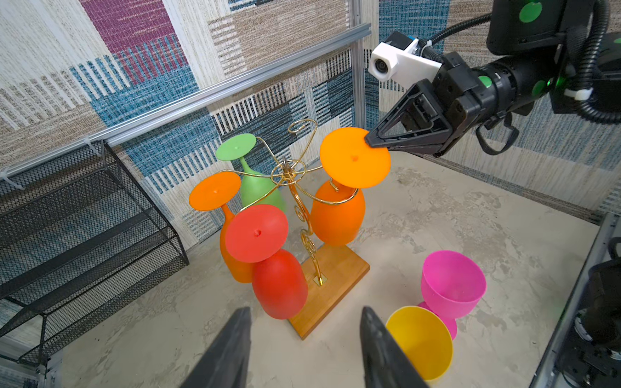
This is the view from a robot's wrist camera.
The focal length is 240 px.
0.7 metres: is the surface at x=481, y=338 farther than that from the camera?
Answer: No.
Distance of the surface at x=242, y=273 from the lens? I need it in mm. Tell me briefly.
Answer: The depth of the surface at x=242, y=273 is 399 millimetres.
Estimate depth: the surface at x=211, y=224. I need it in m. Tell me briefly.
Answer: Along the camera's viewing axis, the surface at x=211, y=224 is 0.769 metres out.
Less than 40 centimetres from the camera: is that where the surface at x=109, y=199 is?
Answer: No.
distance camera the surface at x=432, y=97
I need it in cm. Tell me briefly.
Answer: From the lens, the surface at x=432, y=97 is about 25.2 centimetres away.
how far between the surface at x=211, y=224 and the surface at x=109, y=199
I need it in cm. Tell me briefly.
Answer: The surface at x=211, y=224 and the surface at x=109, y=199 are 27.6 centimetres apart.
